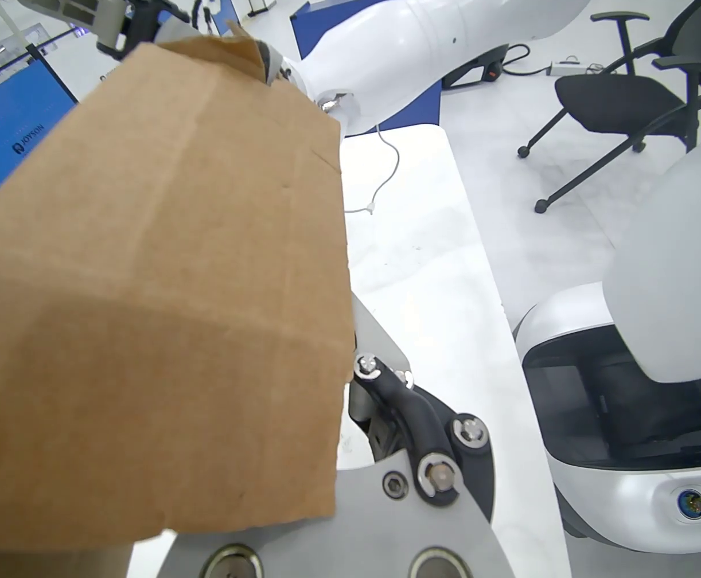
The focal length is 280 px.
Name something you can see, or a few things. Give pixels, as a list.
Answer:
- carton [160,282]
- black office chair [626,98]

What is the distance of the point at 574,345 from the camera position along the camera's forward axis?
0.666m

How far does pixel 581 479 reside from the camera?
1.682ft

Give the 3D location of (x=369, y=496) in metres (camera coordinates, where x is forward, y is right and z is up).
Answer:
(0.060, 0.004, -0.047)

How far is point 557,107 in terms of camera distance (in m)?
1.741

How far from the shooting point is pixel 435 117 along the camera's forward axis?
136.0cm

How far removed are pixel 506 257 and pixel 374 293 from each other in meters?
1.022

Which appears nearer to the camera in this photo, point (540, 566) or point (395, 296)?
point (540, 566)

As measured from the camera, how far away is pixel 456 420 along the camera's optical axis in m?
0.078

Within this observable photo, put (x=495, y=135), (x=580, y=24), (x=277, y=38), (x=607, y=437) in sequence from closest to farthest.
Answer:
(x=607, y=437), (x=495, y=135), (x=580, y=24), (x=277, y=38)

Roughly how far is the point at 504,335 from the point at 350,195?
1.168ft

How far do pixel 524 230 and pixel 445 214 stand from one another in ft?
3.299

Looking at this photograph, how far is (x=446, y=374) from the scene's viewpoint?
31.8 cm

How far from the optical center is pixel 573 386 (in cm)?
66.8

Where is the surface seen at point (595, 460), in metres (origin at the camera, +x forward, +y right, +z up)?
(0.564, 0.529, -0.367)

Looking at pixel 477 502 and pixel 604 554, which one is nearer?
pixel 477 502

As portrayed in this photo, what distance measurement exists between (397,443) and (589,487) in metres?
0.710

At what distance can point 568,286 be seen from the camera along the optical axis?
1.060 metres
